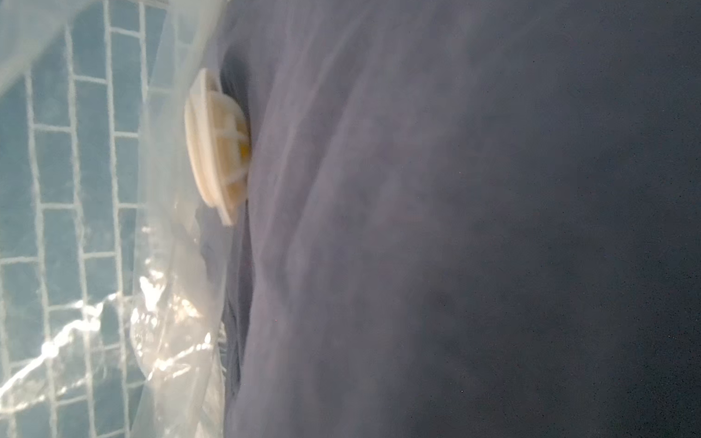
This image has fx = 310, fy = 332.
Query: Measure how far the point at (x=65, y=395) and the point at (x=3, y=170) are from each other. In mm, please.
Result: ~287 mm
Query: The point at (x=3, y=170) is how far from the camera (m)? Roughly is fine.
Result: ~0.34 m
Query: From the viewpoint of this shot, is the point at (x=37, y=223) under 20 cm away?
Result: no
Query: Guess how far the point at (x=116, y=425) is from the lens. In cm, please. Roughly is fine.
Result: ~43 cm
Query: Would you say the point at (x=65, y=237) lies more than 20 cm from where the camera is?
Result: yes
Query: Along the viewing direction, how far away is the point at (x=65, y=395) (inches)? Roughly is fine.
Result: ~15 in
